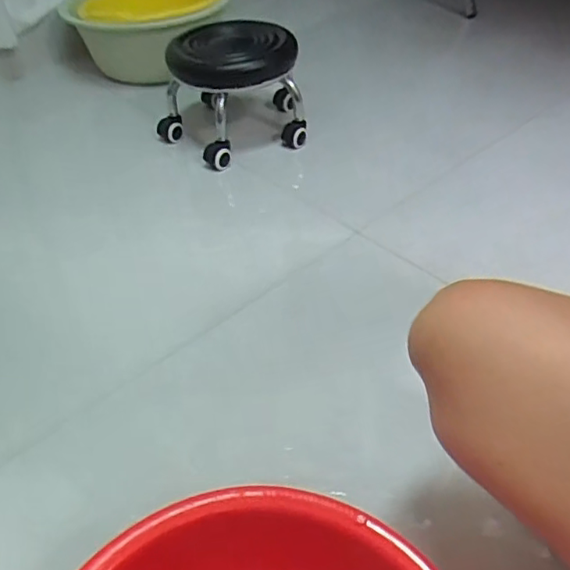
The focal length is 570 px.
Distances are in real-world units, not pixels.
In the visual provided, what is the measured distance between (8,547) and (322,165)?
1061 millimetres

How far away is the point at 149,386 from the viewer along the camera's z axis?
0.775 m

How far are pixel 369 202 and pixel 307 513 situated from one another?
114.5 cm

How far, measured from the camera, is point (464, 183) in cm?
120.0

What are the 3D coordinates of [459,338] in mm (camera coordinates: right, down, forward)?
(130, 40, 421)

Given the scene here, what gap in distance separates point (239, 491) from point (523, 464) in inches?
10.60

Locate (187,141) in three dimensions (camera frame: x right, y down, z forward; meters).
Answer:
(-0.230, -0.339, 1.339)

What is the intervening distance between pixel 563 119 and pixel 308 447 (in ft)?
3.923

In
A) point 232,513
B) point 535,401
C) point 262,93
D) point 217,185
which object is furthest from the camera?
point 262,93

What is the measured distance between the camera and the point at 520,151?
1281 millimetres

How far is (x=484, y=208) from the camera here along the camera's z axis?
49.08 inches

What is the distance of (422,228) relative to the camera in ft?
3.862

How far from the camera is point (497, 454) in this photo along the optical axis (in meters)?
0.405

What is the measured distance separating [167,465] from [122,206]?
2.527 ft

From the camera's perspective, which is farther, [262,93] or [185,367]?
[262,93]

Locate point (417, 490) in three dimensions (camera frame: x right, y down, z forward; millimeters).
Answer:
(155, 241, 664)

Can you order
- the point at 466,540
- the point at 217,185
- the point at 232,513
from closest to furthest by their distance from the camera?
the point at 232,513 → the point at 466,540 → the point at 217,185

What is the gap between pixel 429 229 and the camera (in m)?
1.187

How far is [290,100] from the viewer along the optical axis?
4.525ft

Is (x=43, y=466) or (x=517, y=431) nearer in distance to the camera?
(x=517, y=431)

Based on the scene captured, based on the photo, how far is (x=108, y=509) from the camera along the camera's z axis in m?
0.677

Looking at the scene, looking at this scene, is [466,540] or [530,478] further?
[466,540]

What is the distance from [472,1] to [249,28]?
3.941 feet
